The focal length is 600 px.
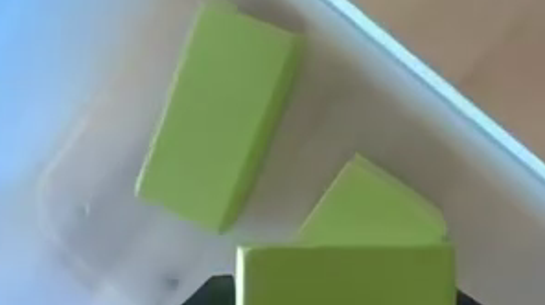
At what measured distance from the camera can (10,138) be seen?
0.575 feet

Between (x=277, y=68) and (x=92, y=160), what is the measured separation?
0.073m

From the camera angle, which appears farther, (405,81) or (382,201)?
(405,81)

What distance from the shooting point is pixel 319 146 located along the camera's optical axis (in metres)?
0.183

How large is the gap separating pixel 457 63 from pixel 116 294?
0.433ft

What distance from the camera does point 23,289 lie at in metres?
0.191

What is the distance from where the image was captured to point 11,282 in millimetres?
190

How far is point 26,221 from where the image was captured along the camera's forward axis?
203 millimetres

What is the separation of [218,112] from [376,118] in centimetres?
4.7

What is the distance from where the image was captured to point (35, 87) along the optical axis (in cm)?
16.8

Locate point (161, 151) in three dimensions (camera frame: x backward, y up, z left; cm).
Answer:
(-17.5, 0.0, 3.3)

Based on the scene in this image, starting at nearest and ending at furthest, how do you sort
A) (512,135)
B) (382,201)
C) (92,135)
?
(382,201), (512,135), (92,135)

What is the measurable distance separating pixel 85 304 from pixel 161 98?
0.075 m

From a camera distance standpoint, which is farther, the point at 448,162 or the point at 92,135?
the point at 92,135

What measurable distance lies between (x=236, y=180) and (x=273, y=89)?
0.092 feet

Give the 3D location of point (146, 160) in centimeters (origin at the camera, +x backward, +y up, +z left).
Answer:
(-19.5, -0.3, 4.1)

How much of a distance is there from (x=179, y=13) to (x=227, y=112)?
40 mm

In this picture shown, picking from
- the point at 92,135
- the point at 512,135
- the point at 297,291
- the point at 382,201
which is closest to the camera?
the point at 297,291

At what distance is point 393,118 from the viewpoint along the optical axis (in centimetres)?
17.7

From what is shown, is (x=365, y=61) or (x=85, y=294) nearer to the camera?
(x=365, y=61)

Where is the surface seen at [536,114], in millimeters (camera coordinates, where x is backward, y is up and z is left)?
(-170, 10, -75)

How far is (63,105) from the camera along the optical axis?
0.629ft

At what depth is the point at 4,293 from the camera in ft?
0.598
